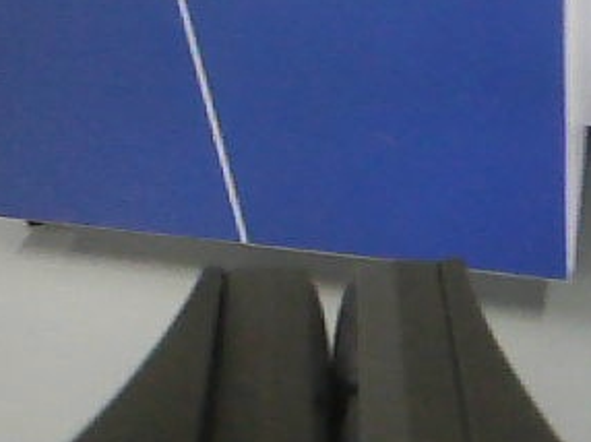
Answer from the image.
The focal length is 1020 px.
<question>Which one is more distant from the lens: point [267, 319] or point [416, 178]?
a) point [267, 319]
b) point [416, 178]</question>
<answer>b)</answer>
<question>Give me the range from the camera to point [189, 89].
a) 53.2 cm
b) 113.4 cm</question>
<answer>b)</answer>
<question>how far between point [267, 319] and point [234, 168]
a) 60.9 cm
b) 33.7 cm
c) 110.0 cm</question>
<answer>c)</answer>
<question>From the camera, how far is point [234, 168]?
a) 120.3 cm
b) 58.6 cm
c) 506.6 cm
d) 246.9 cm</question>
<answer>a)</answer>
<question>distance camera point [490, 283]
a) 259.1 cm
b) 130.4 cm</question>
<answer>b)</answer>
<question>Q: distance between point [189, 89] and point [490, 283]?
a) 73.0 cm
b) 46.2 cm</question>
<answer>b)</answer>
